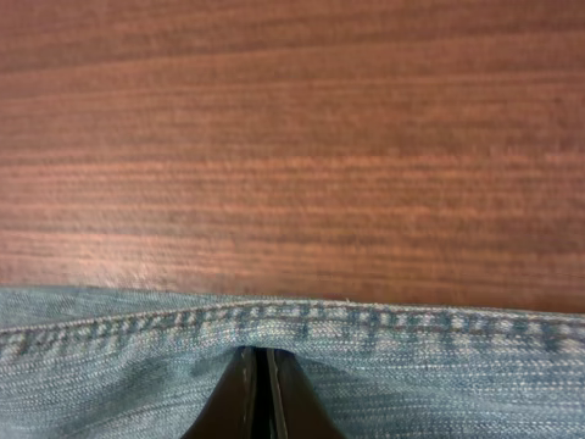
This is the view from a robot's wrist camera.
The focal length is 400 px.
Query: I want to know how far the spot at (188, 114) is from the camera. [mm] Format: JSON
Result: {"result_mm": 132}
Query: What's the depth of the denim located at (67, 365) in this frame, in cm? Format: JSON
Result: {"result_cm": 11.1}
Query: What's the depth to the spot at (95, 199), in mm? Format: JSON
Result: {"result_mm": 129}
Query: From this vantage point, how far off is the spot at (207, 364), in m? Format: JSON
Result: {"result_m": 0.105}
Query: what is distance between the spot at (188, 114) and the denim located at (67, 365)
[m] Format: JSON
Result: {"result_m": 0.087}
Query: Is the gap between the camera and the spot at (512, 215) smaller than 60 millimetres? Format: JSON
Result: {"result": false}
